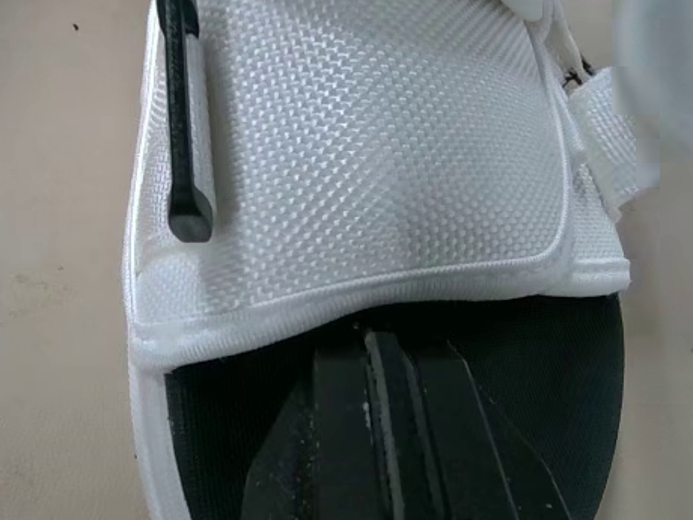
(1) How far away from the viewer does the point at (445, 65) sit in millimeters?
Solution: 101
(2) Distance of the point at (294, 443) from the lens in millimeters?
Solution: 67
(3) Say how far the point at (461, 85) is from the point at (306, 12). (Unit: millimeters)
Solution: 28
